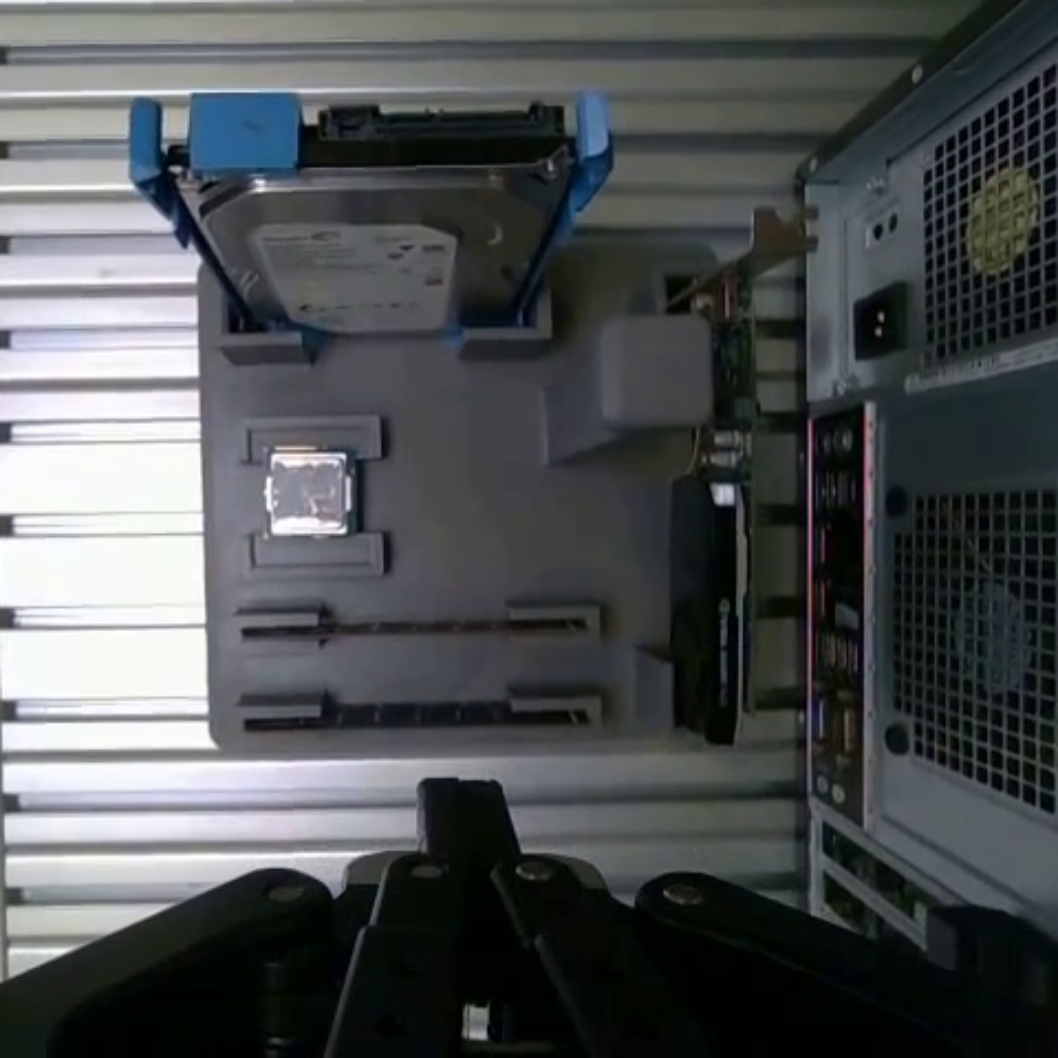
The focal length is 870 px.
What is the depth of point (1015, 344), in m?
0.24
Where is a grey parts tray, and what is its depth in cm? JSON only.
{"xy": [483, 607], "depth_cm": 36.1}
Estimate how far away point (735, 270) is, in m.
0.27
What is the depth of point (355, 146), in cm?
21.2
